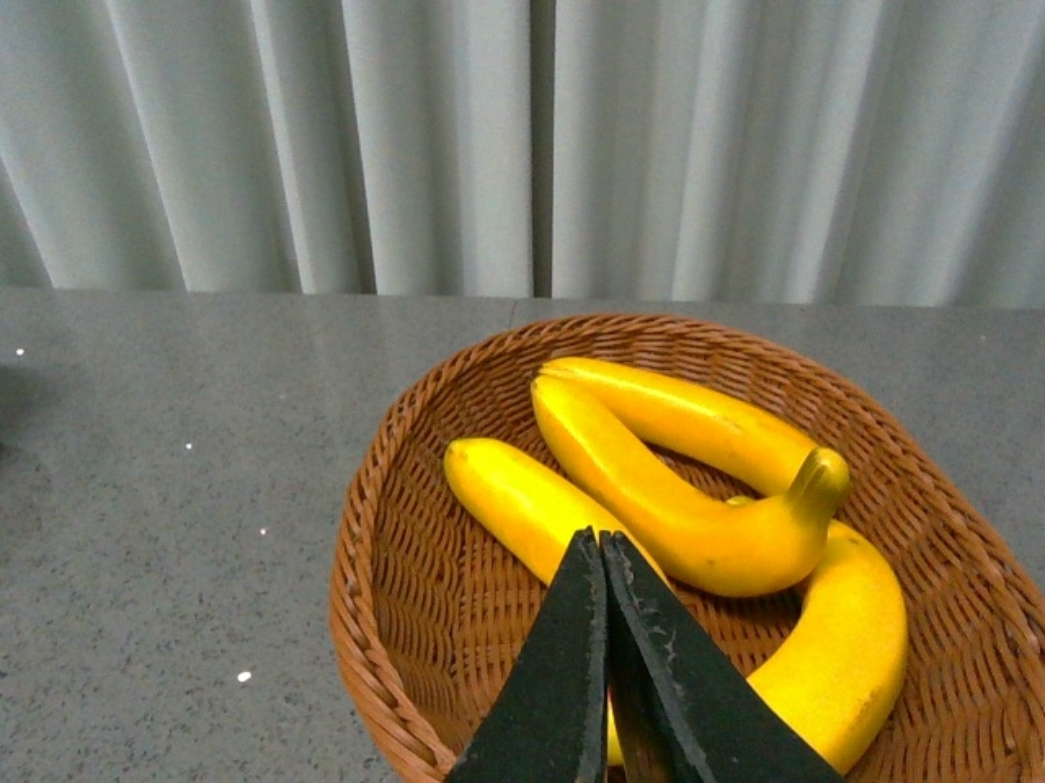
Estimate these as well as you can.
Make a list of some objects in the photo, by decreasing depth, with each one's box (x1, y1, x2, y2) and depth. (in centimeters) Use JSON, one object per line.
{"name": "white curtain", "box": [0, 0, 1045, 307], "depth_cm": 56.9}
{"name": "yellow banana", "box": [540, 357, 818, 496], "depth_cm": 34.6}
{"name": "yellow banana", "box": [444, 437, 666, 765], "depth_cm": 30.0}
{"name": "brown wicker basket", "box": [330, 315, 1045, 783], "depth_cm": 27.3}
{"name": "yellow banana", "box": [531, 374, 849, 597], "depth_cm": 25.7}
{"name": "yellow banana", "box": [748, 520, 909, 775], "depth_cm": 21.6}

